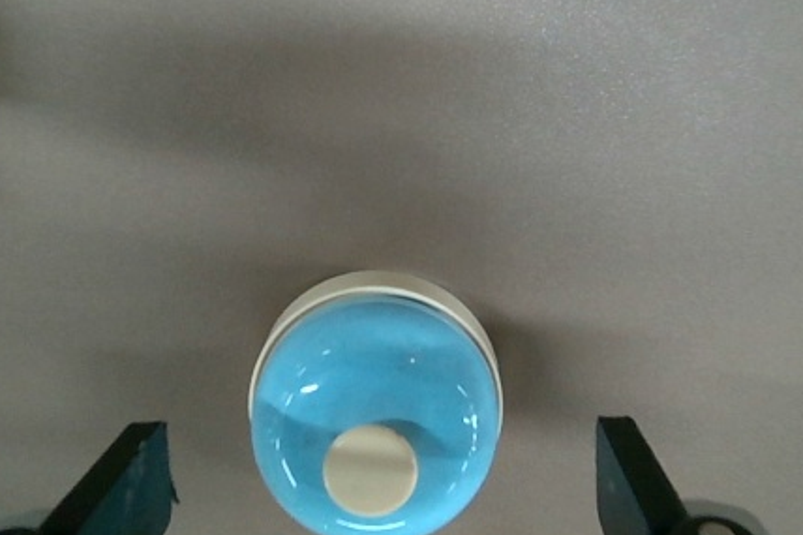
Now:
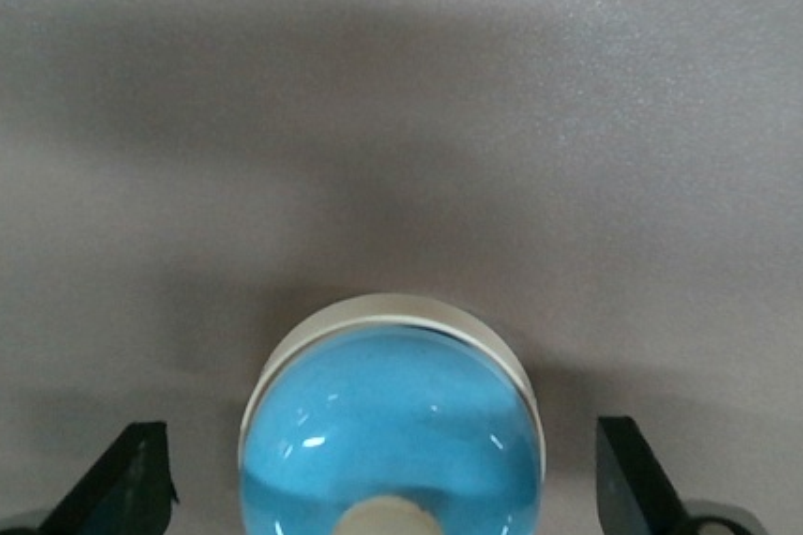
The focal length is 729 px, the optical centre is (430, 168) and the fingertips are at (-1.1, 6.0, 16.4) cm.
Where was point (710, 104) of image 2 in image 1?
[637, 112]
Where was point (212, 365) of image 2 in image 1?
[228, 329]
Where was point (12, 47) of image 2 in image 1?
[61, 67]
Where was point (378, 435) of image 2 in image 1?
[363, 382]
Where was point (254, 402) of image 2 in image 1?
[262, 359]
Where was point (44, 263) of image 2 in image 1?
[86, 246]
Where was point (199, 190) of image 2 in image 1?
[216, 184]
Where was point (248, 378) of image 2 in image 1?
[258, 339]
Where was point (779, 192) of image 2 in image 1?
[696, 185]
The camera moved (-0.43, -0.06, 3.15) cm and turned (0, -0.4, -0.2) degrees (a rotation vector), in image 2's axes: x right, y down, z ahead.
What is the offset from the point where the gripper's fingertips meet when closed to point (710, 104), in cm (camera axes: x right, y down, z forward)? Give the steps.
In image 1: (637, 112)
Lens distortion: small
With the camera's turn undone = (637, 112) rotated by (0, 0.4, 0.2) degrees = (643, 113)
Shift in x = 643 - 710 = -67 px
Pixels from centre = 643 - 430 = 213 px
Depth = (focal length * move right - pixels from centre * move ahead) / shift = (729 * (-0.43) - 213 * 3.15) / (-67) = (-313.47 - 670.95) / (-67) = -984.42 / (-67) = 14.7 cm
Right of the camera = (x - centre x) * depth / focal length = (710 - 430) * 14.7 / 729 = 5.6 cm
Down from the camera = (y - centre y) * depth / focal length = (104 - 168) * 14.7 / 729 = -1.3 cm
Offset = (right, down, depth) - fingertips = (5.6, -1.3, 14.7) - (-1.1, 6.0, 16.4) = (6.7, -7.3, -1.7) cm
Would closing now pinch that exact spot? no
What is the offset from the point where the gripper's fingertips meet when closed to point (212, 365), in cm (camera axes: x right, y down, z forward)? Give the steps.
In image 1: (228, 329)
Lens distortion: small
With the camera's turn undone = (228, 329) rotated by (0, 0.4, 0.2) degrees = (233, 328)
Shift in y = 328 - 365 = -37 px
Pixels from centre = 328 - 168 = 160 px
Depth = (focal length * move down - pixels from centre * move ahead) / shift = (729 * (-0.06) - 160 * 3.15) / (-37) = (-43.74 - 504) / (-37) = -547.74 / (-37) = 14.8 cm
Right of the camera = (x - centre x) * depth / focal length = (212 - 430) * 14.8 / 729 = -4.4 cm
Down from the camera = (y - centre y) * depth / focal length = (365 - 168) * 14.8 / 729 = 4.0 cm
Offset = (right, down, depth) - fingertips = (-4.4, 4.0, 14.8) - (-1.1, 6.0, 16.4) = (-3.3, -2.0, -1.6) cm
Would closing now pinch that exact spot? no
